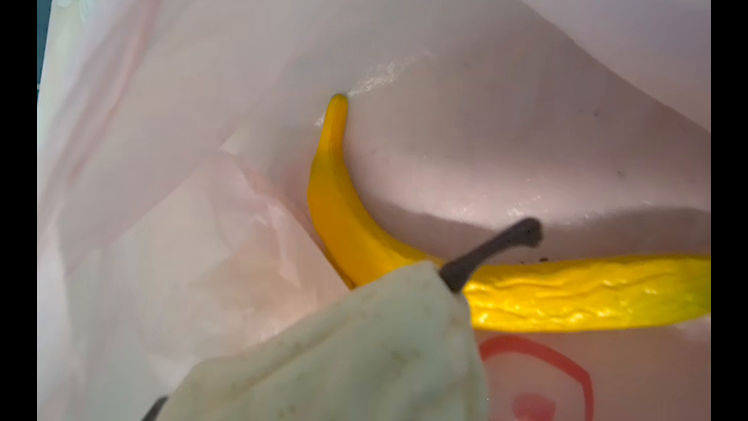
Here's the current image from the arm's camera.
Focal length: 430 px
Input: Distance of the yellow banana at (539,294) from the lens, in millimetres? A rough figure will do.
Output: 193mm.
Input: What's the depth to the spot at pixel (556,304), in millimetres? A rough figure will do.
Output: 191mm.
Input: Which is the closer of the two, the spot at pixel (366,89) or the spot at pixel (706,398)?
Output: The spot at pixel (706,398).
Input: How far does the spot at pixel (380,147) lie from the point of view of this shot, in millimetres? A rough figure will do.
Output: 246mm.
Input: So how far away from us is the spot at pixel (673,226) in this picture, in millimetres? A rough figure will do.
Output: 197mm.
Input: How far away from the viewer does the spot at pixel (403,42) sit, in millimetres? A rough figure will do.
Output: 238mm.
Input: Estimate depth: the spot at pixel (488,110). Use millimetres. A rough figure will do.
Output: 222mm.
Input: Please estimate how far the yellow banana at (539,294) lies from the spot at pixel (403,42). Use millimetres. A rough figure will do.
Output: 136mm.
